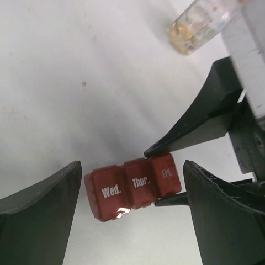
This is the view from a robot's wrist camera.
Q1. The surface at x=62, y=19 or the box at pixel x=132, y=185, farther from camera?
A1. Farther: the surface at x=62, y=19

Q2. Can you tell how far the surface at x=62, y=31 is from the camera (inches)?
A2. 8.7 inches or so.

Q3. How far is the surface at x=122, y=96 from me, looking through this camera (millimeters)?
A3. Around 238 millimeters.

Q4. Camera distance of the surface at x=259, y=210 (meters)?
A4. It's roughly 0.069 meters from the lens.

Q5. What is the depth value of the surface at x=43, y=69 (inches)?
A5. 7.9 inches from the camera.

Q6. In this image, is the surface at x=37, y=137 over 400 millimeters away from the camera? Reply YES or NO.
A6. NO

